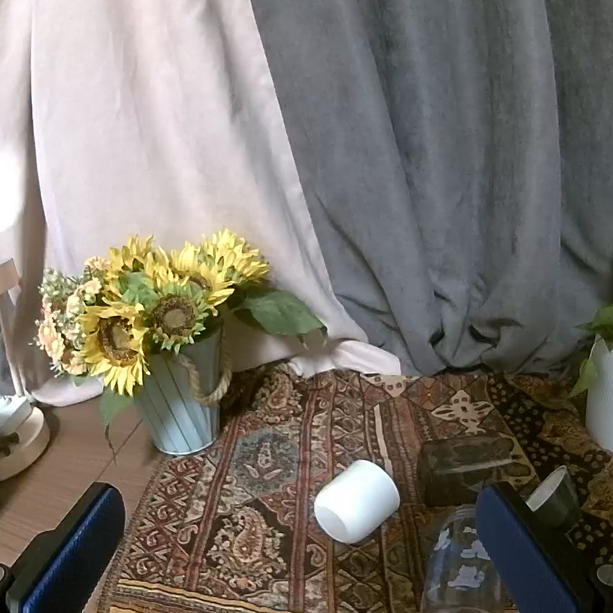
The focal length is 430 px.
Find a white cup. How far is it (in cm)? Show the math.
Location: (357, 509)
Opposite edges: (322, 530), (389, 475)
Span in pixels = sqrt((389 - 322)^2 + (530 - 475)^2) = 87 px
Physical span: about 8.5 cm
Depth = focal length * physical span / span in pixels = 430 * 8.5 / 87 = 42.0 cm
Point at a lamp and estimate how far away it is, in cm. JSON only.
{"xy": [9, 427], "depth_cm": 54.0}
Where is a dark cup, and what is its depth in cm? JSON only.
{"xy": [555, 495], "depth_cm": 34.9}
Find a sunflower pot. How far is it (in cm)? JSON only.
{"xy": [176, 402], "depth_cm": 50.1}
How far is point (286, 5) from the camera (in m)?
0.400
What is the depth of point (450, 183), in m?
0.468
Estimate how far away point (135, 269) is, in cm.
45.9
